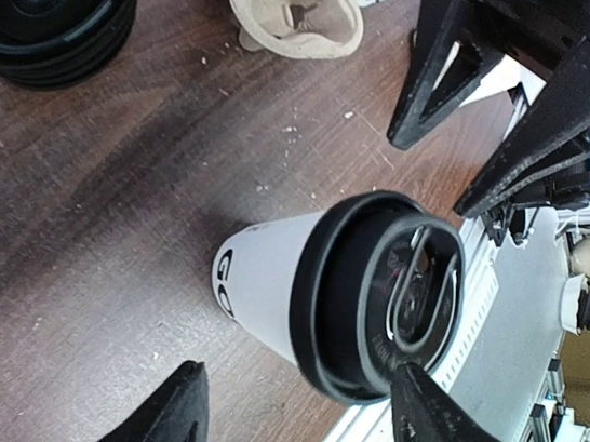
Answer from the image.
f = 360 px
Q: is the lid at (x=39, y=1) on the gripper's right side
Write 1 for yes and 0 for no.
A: 0
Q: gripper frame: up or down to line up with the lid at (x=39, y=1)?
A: up
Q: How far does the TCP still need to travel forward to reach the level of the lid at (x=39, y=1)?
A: 7.1 centimetres
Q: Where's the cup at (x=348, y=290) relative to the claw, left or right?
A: right
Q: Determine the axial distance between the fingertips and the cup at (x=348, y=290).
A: 2.4 centimetres
